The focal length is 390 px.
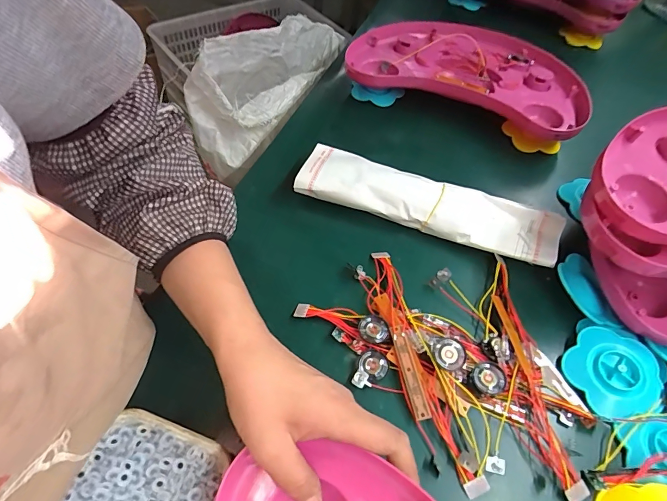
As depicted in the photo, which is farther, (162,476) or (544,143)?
(544,143)

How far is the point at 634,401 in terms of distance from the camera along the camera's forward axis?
0.335m

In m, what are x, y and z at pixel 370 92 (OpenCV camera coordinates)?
(0.055, -0.233, 0.582)

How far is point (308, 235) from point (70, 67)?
0.277 m

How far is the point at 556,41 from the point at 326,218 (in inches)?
25.84

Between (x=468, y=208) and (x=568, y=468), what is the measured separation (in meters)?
0.246

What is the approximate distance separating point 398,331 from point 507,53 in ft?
1.709

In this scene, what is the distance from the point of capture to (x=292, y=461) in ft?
0.800

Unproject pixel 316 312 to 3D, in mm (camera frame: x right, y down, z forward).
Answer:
(-16, 58, 372)

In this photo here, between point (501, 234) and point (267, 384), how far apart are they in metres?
0.294

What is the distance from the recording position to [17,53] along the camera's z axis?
0.568 ft

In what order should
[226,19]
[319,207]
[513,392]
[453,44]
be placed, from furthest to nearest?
[226,19], [453,44], [319,207], [513,392]

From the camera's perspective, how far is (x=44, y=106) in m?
0.208

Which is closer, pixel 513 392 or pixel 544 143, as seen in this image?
pixel 513 392

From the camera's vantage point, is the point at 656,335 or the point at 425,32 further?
the point at 425,32

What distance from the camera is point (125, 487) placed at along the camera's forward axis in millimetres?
261

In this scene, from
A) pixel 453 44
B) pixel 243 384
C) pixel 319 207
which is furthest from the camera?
pixel 453 44

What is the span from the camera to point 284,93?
608 millimetres

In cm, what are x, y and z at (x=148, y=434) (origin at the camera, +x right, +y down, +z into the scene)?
(-13.5, 13.4, 28.7)

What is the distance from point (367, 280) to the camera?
394mm

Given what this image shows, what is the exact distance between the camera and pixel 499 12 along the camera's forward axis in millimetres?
774

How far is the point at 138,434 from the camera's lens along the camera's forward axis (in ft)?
0.931

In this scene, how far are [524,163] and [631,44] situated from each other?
27.26 inches
